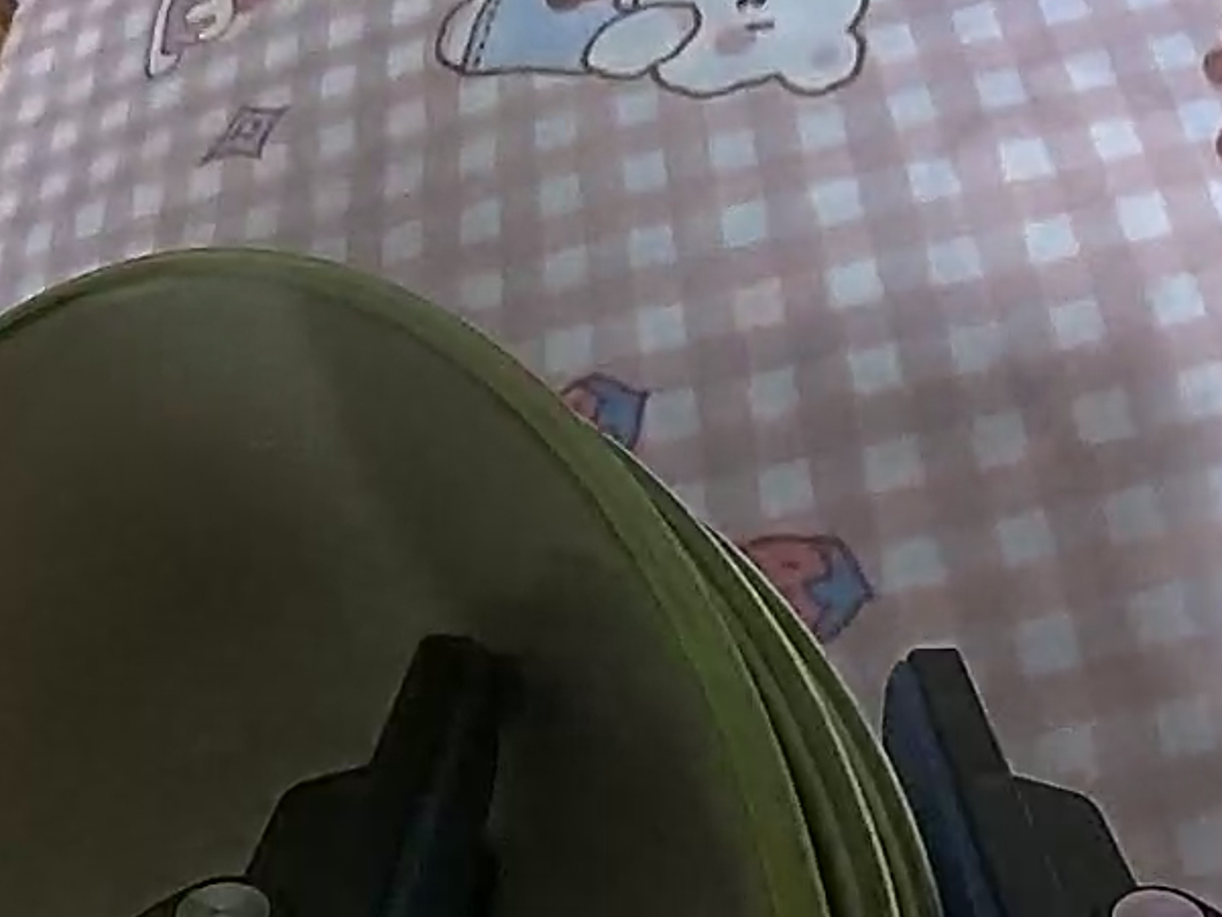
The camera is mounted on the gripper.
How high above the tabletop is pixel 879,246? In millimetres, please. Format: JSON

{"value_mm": 0}

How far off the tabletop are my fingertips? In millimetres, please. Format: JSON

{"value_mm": 129}

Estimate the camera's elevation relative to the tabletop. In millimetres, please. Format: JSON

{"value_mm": 255}

